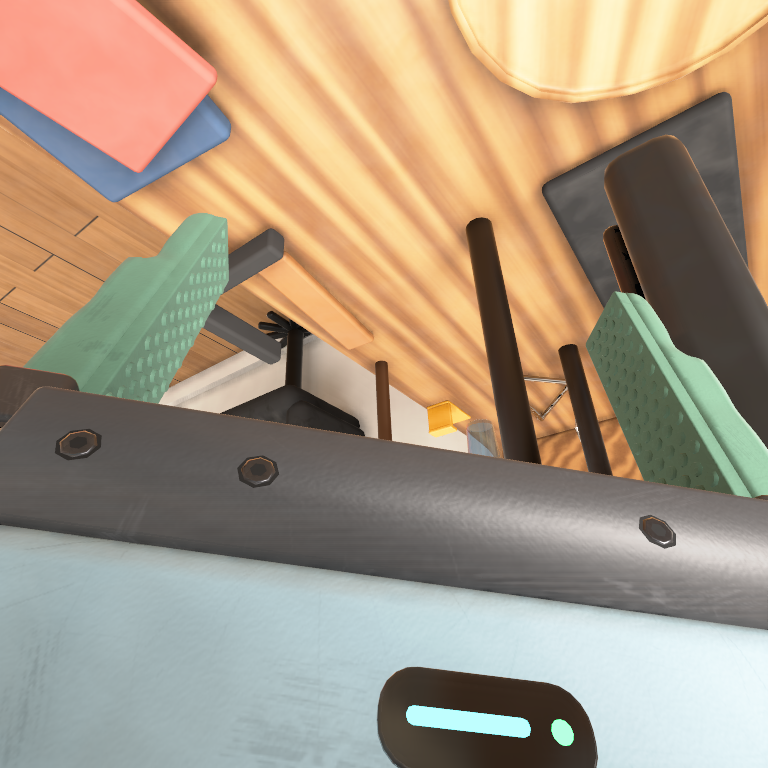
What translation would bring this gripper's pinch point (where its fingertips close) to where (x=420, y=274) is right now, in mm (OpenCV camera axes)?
(38, -116, 525)

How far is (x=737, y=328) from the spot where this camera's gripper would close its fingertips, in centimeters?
13.8

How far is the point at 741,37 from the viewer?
1.370 feet

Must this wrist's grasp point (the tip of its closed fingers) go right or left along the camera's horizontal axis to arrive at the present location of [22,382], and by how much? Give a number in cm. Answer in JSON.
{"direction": "left", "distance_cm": 6.5}

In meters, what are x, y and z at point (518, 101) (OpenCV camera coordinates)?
(0.125, -0.262, 0.472)

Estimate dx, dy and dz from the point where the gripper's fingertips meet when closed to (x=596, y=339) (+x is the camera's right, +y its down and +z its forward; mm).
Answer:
(53, 16, 2)

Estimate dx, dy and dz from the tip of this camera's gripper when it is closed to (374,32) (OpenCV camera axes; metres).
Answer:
(-0.018, -0.258, 0.266)

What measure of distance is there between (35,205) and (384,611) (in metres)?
1.81

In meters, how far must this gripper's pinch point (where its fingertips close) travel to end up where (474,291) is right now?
0.58

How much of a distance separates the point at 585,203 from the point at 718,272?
38.8 centimetres

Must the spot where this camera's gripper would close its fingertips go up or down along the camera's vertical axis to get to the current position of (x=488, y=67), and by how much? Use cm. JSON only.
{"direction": "up", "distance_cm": 23.9}

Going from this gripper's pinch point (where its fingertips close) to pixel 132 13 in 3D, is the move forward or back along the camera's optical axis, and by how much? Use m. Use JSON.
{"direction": "forward", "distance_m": 0.210}

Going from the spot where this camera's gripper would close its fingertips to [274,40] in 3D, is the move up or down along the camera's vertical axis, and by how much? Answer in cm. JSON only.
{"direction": "up", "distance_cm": 25.2}

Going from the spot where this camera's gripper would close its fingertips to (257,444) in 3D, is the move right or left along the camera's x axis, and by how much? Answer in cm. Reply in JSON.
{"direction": "left", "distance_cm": 2.6}

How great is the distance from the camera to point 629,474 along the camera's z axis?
1.04 m

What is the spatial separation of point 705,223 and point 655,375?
0.15 m

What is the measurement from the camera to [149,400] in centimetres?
10.2

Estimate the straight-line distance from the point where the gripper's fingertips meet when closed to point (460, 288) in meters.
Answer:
0.57

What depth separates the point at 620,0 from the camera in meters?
0.40

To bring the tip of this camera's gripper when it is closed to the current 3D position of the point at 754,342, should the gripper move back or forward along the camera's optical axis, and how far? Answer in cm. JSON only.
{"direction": "forward", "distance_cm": 4.5}
